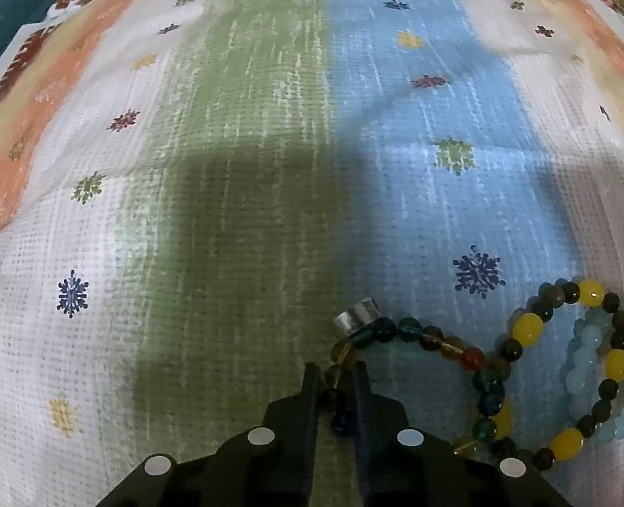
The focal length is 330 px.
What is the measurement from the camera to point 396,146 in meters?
0.150

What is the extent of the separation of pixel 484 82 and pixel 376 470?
0.207 metres

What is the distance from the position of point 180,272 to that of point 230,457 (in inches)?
3.41

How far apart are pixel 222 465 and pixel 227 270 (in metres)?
0.082

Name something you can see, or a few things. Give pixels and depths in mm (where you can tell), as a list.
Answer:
- light blue bracelet (580, 370)
- yellow-and-dark bead bracelet (526, 328)
- striped cloth (248, 152): 155 mm
- multicolour glass-bead bracelet (442, 348)
- silver ring (358, 313)

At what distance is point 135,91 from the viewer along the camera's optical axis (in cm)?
18.7

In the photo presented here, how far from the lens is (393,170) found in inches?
5.70

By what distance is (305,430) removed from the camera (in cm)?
7.8

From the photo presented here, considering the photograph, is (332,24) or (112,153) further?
(332,24)

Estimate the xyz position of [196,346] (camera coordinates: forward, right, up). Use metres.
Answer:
(0.120, -0.045, -0.035)

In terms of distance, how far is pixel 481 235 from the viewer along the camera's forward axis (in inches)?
5.13

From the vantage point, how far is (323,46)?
0.615ft

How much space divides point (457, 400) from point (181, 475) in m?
0.097

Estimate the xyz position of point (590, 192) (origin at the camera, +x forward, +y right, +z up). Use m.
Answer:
(0.133, 0.150, 0.040)

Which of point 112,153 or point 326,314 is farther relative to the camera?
point 112,153

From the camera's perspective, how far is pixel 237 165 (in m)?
0.152

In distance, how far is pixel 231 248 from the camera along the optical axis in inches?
5.38
